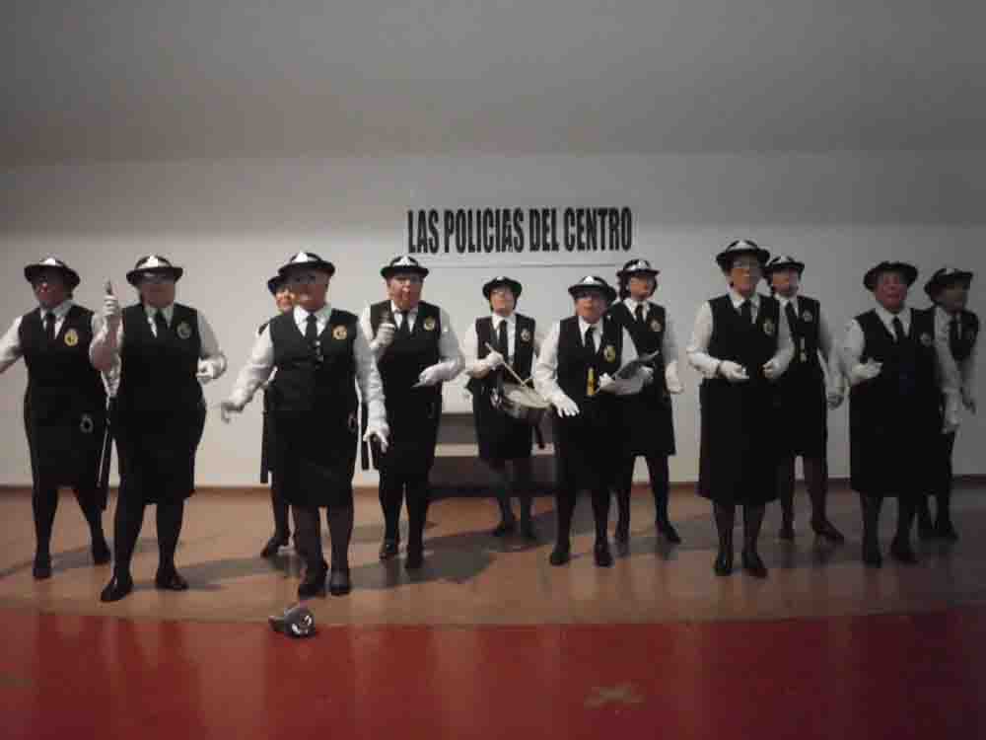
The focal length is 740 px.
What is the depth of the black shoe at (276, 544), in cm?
427.0
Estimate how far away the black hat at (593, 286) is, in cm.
397.5
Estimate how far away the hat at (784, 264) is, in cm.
437.3
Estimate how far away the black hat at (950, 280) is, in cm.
441.6
